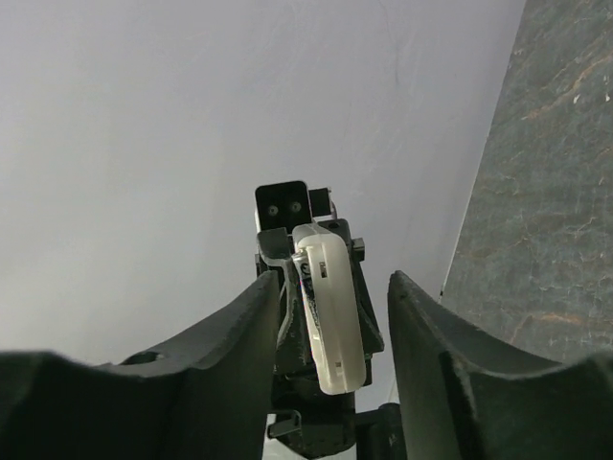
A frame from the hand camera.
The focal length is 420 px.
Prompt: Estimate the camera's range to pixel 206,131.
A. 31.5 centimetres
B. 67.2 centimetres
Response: B.

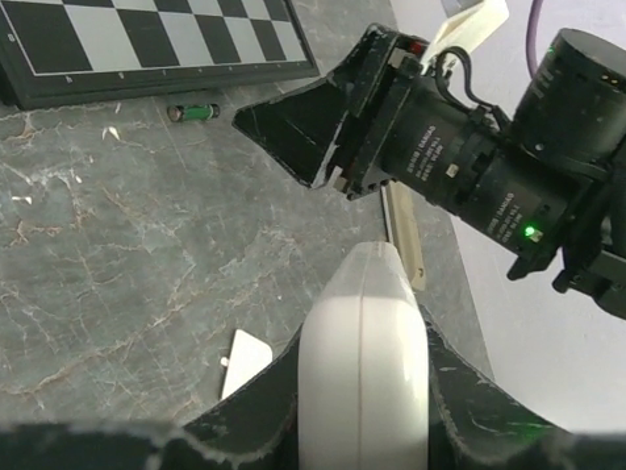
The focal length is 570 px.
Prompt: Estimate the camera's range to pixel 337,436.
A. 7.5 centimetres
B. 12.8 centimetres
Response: A.

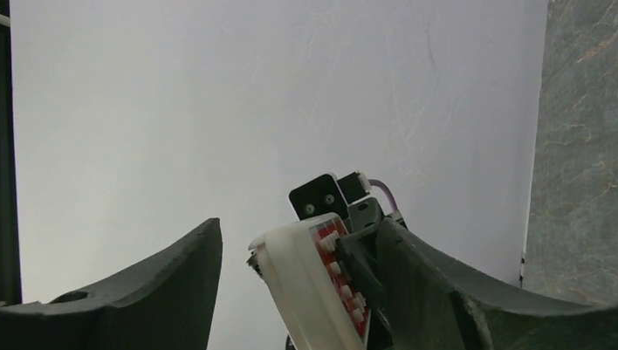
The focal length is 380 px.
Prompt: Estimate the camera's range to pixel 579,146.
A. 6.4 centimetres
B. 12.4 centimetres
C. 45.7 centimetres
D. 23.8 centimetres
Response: C.

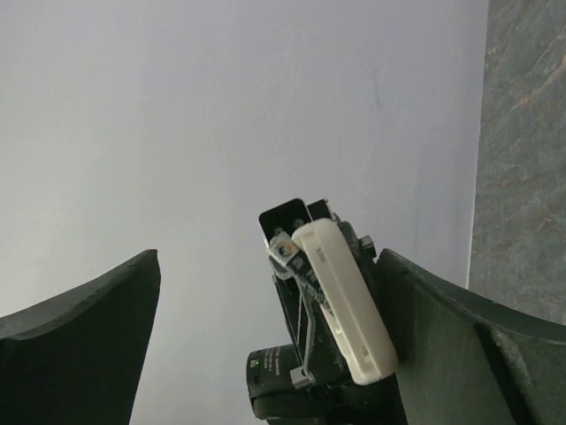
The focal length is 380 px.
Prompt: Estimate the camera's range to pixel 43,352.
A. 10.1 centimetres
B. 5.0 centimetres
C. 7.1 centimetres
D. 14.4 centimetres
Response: C.

